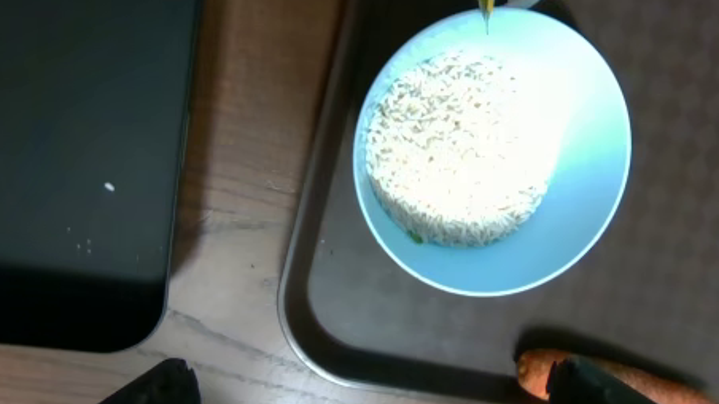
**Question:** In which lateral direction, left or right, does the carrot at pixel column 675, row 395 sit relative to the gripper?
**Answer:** right

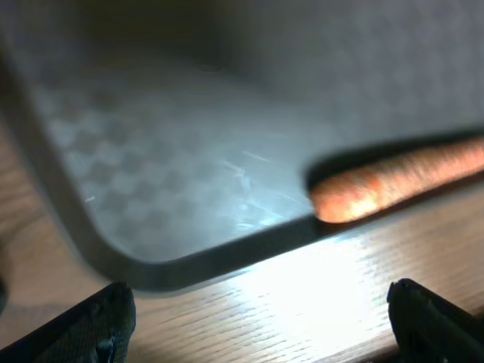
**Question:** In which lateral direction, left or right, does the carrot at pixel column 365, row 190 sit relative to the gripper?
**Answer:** right

